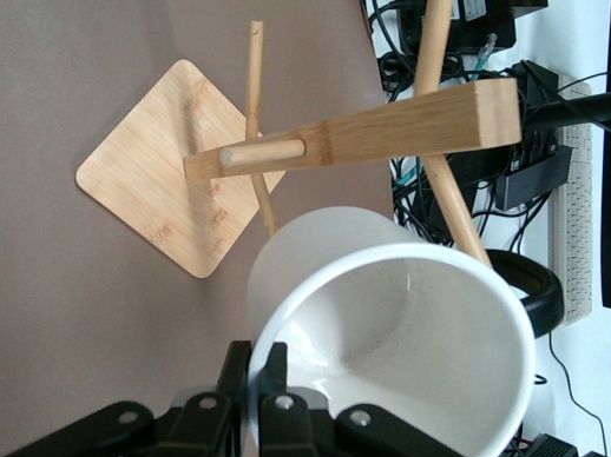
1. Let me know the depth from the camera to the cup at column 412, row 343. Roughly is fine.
21 cm
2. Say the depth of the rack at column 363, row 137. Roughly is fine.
22 cm
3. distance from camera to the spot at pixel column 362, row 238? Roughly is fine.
15 cm
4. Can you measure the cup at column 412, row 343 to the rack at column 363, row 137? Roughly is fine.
10 cm
